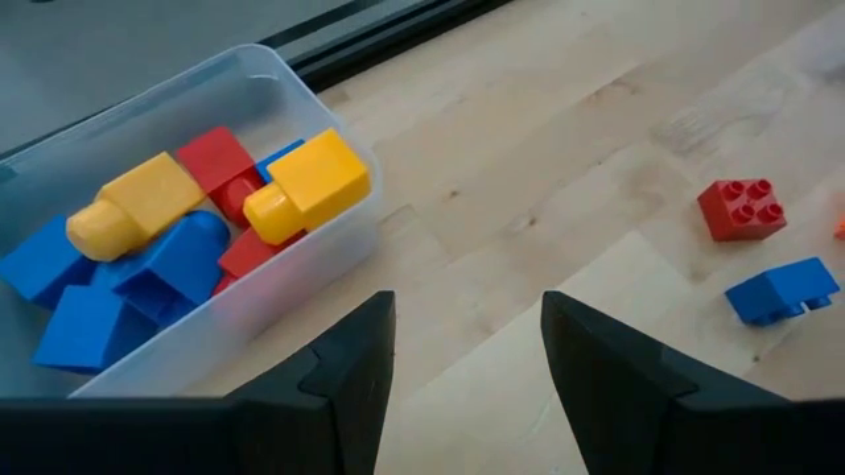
Which direction, right or left, in the camera's frame, would you tell someone to slide the gripper so it sits level with the red block near [741, 206] side to side?
=> right
After trading the spots of the red block near [741, 206] and the blue block near [98, 329], which way would the red block near [741, 206] have moved in the picture, left or right?
=> left
Which of the gripper's sides, left or right, faces away from the blue block near [98, 329] from the wrist camera's view?
=> right
